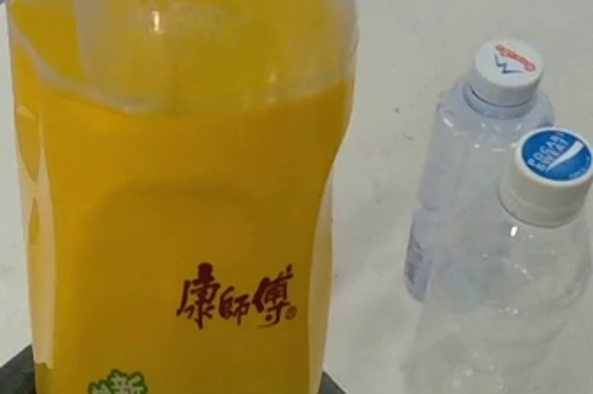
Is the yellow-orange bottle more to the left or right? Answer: Left
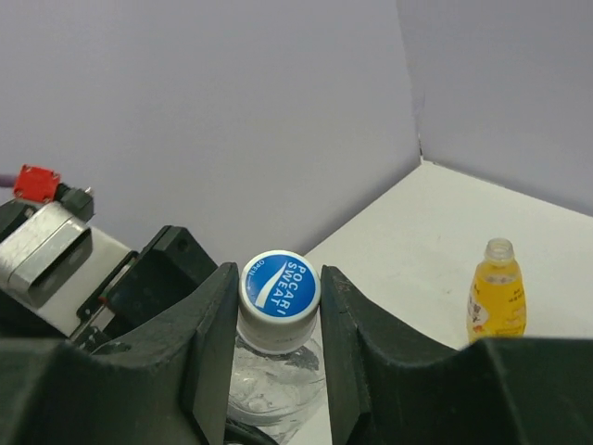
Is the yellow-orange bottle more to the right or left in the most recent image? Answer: Right
